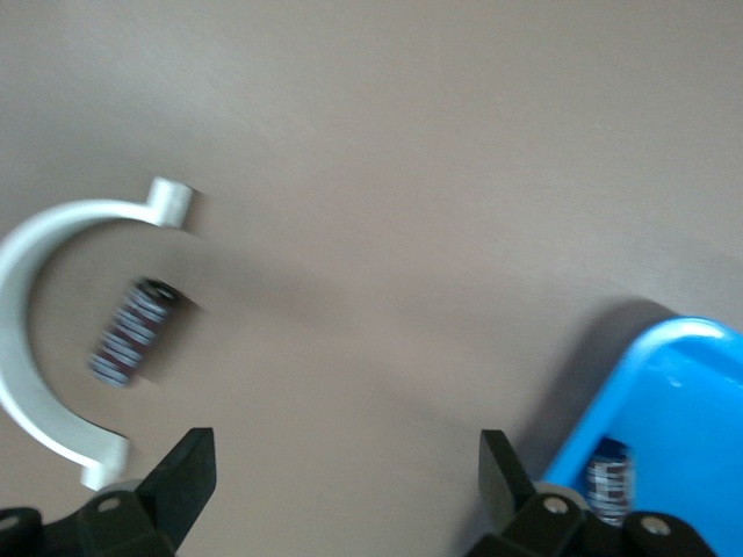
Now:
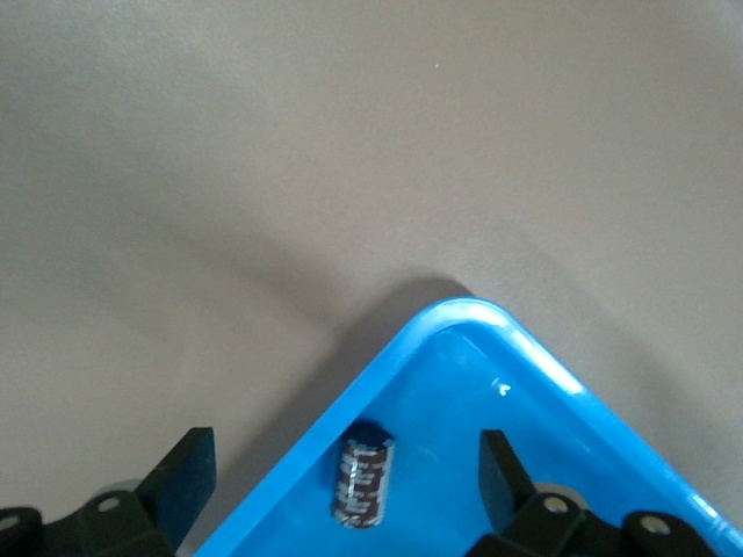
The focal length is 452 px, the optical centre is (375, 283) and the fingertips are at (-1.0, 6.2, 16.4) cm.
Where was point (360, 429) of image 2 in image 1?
[599, 445]
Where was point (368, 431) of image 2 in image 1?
[606, 444]
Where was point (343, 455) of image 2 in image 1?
[590, 469]
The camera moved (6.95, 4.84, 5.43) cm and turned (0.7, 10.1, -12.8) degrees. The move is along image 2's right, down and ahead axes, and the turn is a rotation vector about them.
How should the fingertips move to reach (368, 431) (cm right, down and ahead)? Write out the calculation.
In image 1: (606, 444)
Lens distortion: small
Corrected for the turn = (606, 444) rotated by (-0.7, -10.1, 12.8) degrees = (476, 476)
Parallax in x = 476 - 368 = 108 px
Pixels from centre = 476 - 375 = 101 px
Depth = (focal length * move right - pixels from centre * move ahead) / parallax = (452 * 6.95 - 101 * 5.43) / 108 = (3141.4 - 548.43) / 108 = 2592.97 / 108 = 24.0 cm
Right of the camera = (x - centre x) * depth / focal length = (368 - 375) * 24.0 / 452 = -0.4 cm
Down from the camera = (y - centre y) * depth / focal length = (431 - 283) * 24.0 / 452 = 7.9 cm
From the fingertips = (right, down, depth) - fingertips = (-0.4, 7.9, 24.0) - (-1.0, 6.2, 16.4) = (0.6, 1.7, 7.6) cm
Between the fingers? no
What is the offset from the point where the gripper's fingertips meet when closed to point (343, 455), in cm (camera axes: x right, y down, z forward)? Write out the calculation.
In image 1: (590, 469)
Lens distortion: small
Corrected for the turn = (590, 469) rotated by (-0.7, -10.1, 12.8) degrees = (457, 497)
Parallax in x = 457 - 343 = 114 px
Pixels from centre = 457 - 375 = 82 px
Depth = (focal length * move right - pixels from centre * move ahead) / parallax = (452 * 6.95 - 82 * 5.43) / 114 = (3141.4 - 445.26) / 114 = 2696.14 / 114 = 23.7 cm
Right of the camera = (x - centre x) * depth / focal length = (343 - 375) * 23.7 / 452 = -1.7 cm
Down from the camera = (y - centre y) * depth / focal length = (455 - 283) * 23.7 / 452 = 9.0 cm
From the fingertips = (right, down, depth) - fingertips = (-1.7, 9.0, 23.7) - (-1.0, 6.2, 16.4) = (-0.7, 2.8, 7.3) cm
Between the fingers? no
